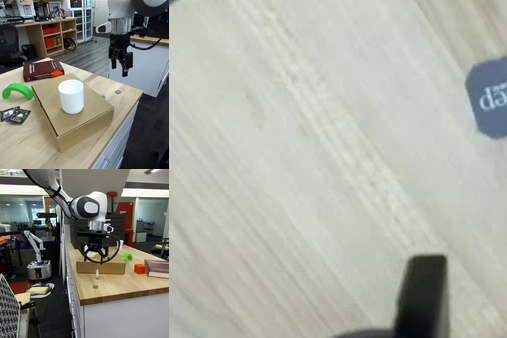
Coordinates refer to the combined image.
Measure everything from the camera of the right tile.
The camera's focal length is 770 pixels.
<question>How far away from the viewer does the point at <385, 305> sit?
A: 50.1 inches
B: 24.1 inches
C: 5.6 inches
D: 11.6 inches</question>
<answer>D</answer>
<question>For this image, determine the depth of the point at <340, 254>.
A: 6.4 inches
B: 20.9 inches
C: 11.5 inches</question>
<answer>C</answer>
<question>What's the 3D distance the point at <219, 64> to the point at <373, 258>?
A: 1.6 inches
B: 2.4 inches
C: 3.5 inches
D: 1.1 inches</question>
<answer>C</answer>
